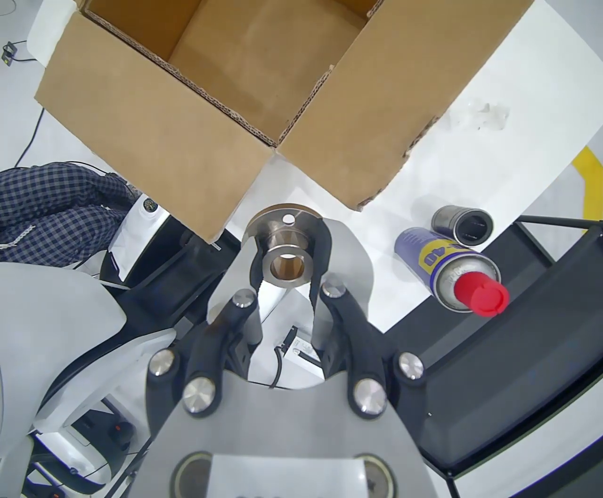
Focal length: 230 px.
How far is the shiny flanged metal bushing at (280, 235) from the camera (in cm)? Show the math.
True span: about 4.4 cm
Edges: (273, 284), (285, 203)
Span in pixels = sqrt((285 - 273)^2 + (284 - 203)^2) = 82 px
Distance from the camera = focal length * true span / span in pixels = 230 * 4.4 / 82 = 12.3 cm
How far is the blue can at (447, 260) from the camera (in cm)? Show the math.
True span: about 5.9 cm
Edges: (424, 284), (463, 245)
Span in pixels = sqrt((463 - 424)^2 + (284 - 245)^2) = 55 px
Distance from the camera = focal length * true span / span in pixels = 230 * 5.9 / 55 = 24.7 cm
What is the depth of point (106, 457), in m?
1.136
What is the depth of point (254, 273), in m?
0.106
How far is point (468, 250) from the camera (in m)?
0.224
